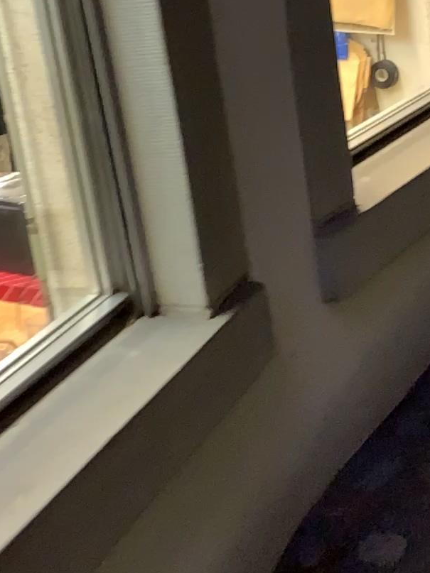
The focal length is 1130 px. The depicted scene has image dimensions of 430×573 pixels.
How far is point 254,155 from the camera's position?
6.18ft

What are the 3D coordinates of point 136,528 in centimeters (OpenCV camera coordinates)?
(-10, 32, 160)

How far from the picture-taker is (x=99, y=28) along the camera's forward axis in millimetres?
1645

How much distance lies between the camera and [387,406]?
92.7 inches

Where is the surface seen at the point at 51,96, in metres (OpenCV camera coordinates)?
(-0.26, -0.30, 1.81)

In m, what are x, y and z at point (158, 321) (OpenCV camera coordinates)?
(-0.09, 0.05, 1.79)

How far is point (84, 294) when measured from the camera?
1878mm

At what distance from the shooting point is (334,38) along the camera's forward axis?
88.5 inches

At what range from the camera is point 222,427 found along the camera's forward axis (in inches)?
72.1

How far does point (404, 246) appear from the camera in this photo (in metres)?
2.30

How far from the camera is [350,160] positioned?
2237 mm

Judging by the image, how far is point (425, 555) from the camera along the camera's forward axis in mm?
1955
